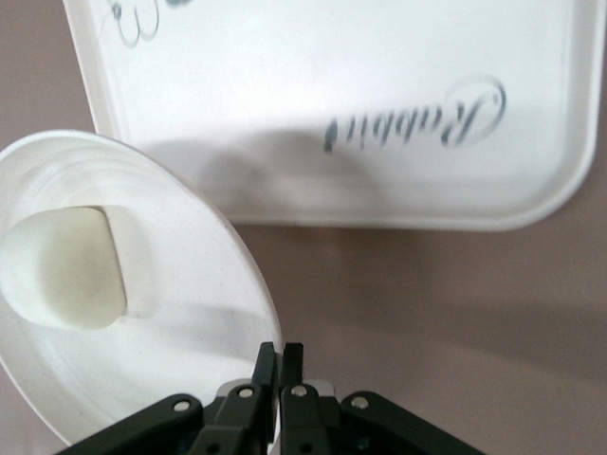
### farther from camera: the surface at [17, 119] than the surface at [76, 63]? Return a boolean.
True

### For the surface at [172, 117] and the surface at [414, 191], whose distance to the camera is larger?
The surface at [172, 117].

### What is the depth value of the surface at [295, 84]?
19.8 centimeters.

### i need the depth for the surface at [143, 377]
22.0 centimeters.

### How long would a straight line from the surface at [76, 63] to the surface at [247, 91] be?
16.3 centimeters.

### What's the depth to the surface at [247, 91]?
21.5 centimeters.

